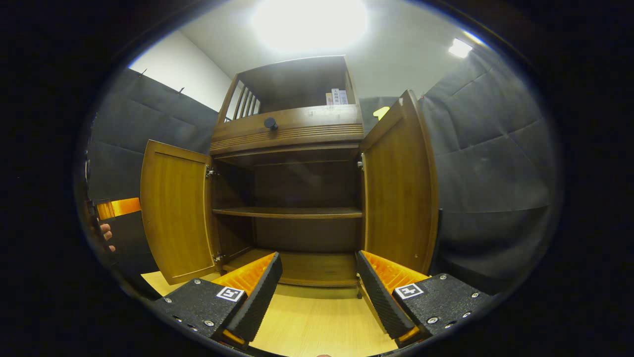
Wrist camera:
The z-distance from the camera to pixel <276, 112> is 49.5 cm.
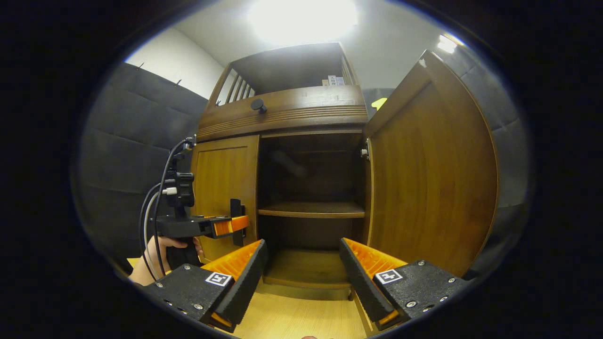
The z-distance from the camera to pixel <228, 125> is 41.4 cm.
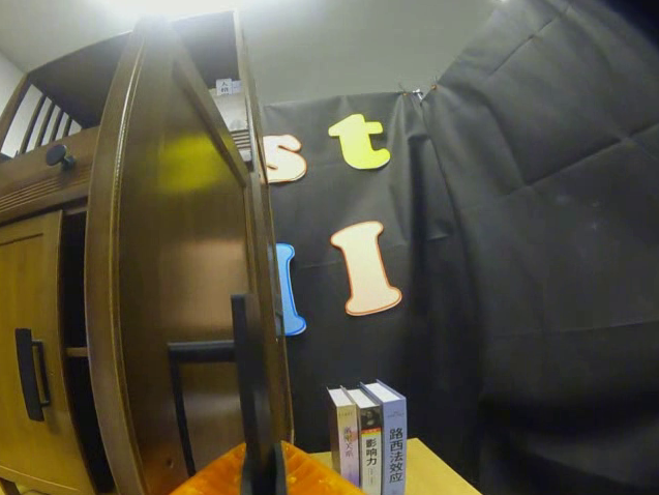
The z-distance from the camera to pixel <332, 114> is 123.4 cm.
